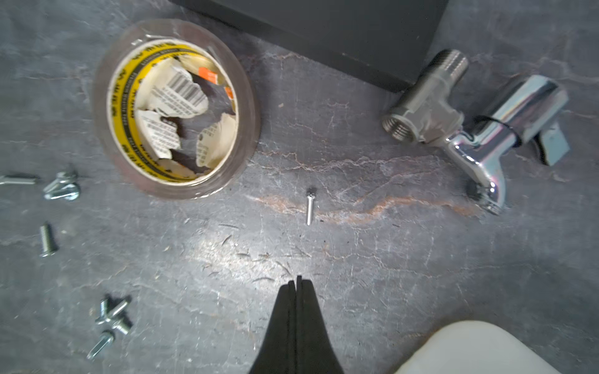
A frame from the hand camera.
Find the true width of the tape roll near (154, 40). 0.099 m
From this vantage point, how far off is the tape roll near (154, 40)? 0.121 m
